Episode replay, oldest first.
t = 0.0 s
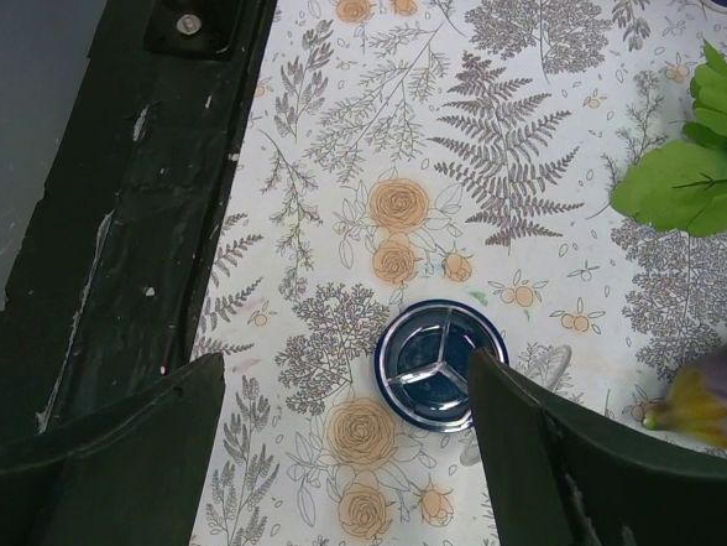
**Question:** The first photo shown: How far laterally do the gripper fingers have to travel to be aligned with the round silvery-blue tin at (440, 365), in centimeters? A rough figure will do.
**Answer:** 5 to the right

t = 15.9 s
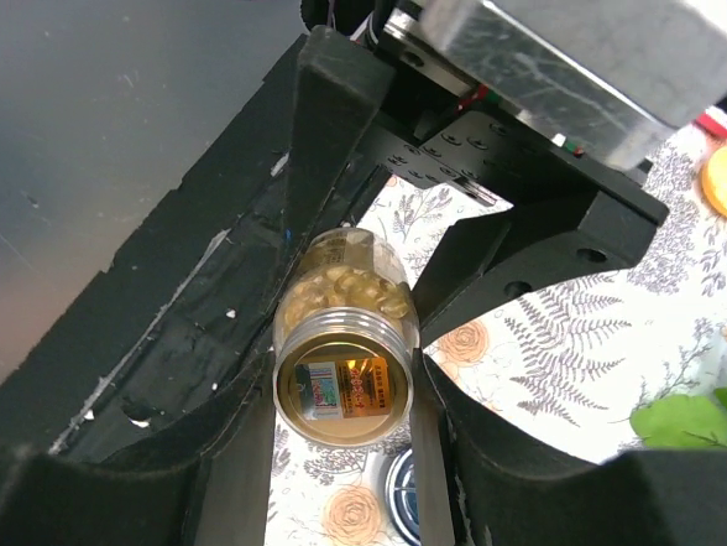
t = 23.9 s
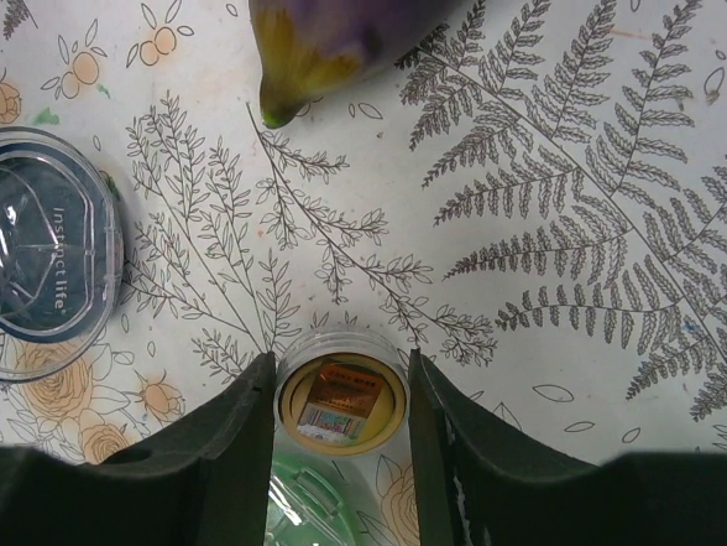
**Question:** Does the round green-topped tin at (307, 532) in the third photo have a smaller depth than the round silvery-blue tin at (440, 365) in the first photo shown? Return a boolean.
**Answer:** true

